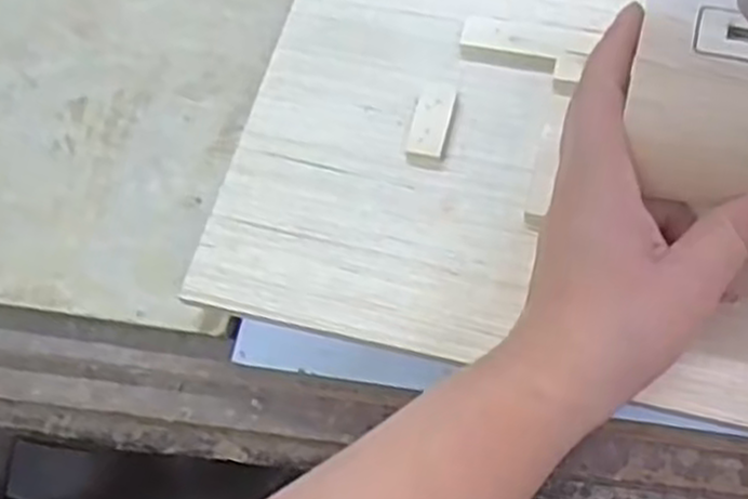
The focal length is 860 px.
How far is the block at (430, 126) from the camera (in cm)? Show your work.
Endpoints: (440, 83), (421, 158)
Real size ≈ 3.3 cm
Apparent size = √((440 − 421)² + (158 − 83)²) = 77 px
Depth = focal length × real size / apparent size = 860 × 3.3 / 77 = 36.9 cm
